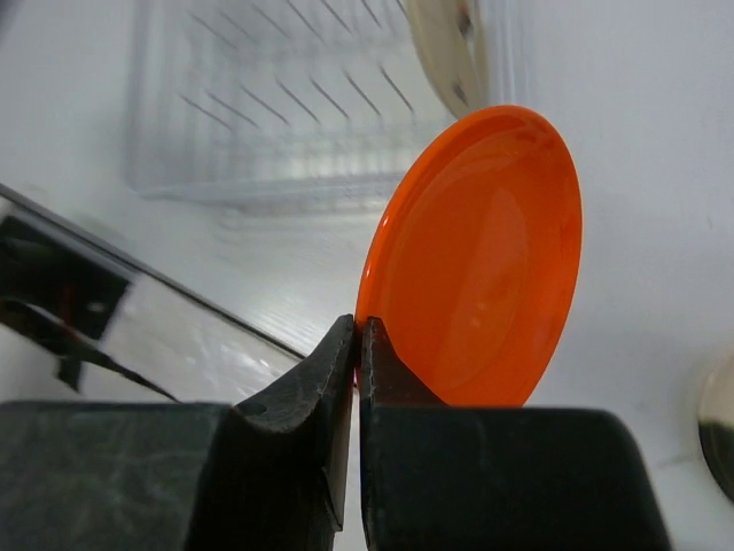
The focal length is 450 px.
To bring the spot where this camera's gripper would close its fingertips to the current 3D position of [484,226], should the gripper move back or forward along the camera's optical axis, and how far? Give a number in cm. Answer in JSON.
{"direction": "forward", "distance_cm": 3.9}

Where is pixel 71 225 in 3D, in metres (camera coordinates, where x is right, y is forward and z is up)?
(-0.352, 0.516, 0.055)

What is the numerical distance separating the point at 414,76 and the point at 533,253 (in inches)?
11.71

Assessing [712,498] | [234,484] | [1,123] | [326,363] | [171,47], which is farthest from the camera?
[1,123]

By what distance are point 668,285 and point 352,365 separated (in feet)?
1.144

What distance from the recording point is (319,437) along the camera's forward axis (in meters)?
0.064

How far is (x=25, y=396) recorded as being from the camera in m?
0.498

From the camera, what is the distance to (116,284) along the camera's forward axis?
0.481m

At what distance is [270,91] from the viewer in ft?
1.569

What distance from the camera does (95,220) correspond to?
0.509 metres

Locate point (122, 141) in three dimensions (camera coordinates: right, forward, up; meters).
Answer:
(-0.294, 0.516, 0.152)

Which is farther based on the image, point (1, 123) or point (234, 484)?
point (1, 123)

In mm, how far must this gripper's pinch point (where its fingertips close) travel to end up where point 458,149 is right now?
72

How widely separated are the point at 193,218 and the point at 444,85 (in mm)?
298

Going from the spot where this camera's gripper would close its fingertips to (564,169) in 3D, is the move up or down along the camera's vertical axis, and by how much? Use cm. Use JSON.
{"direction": "up", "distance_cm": 6.3}

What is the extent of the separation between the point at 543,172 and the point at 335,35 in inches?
14.39

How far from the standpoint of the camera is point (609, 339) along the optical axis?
370mm

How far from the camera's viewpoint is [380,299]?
0.500 feet

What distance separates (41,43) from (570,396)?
73.6 cm

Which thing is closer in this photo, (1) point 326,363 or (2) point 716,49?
(1) point 326,363

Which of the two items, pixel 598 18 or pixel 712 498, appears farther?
pixel 598 18

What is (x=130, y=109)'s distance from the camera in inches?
20.51

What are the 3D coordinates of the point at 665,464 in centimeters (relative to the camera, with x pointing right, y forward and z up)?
(22.6, 34.9, -14.9)

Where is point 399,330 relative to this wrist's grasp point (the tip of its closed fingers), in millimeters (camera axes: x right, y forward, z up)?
(14, 19, -3)

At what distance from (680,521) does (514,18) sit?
0.453 metres

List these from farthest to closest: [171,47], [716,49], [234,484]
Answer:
[171,47]
[716,49]
[234,484]

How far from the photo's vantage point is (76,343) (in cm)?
48.5
